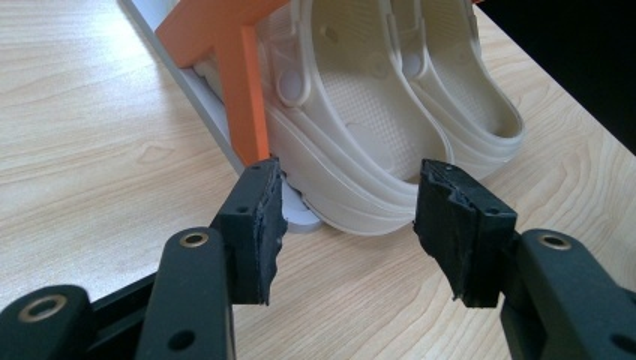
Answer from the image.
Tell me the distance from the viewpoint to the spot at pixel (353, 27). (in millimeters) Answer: 225 millimeters
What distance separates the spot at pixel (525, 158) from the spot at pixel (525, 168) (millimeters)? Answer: 18 millimeters
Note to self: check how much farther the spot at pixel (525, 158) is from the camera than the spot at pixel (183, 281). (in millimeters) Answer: 295 millimeters
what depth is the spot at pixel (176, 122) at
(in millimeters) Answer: 211 millimeters
